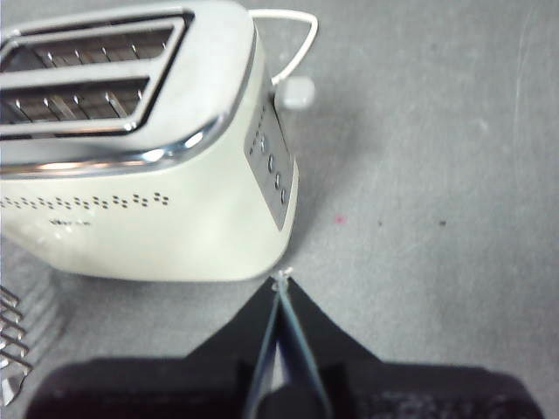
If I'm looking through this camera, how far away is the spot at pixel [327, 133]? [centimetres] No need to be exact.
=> 43 centimetres
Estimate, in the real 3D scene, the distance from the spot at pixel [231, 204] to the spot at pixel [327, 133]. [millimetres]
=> 207 millimetres
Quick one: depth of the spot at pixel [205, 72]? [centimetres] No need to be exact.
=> 23 centimetres
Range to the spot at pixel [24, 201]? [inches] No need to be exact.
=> 10 inches
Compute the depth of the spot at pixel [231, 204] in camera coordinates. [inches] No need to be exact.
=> 10 inches
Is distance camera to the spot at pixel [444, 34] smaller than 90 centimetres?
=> yes
